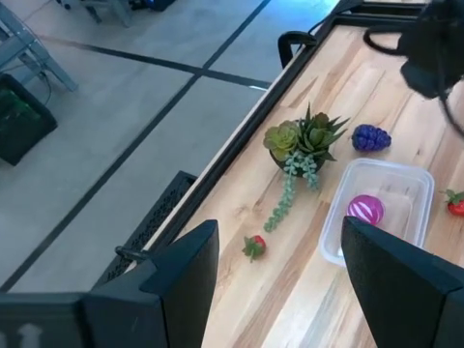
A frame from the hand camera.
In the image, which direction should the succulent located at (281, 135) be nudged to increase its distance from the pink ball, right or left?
left
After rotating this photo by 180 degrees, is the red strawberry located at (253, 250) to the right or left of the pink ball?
right
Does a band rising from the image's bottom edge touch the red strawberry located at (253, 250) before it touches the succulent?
yes
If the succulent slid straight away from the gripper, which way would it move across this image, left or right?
right
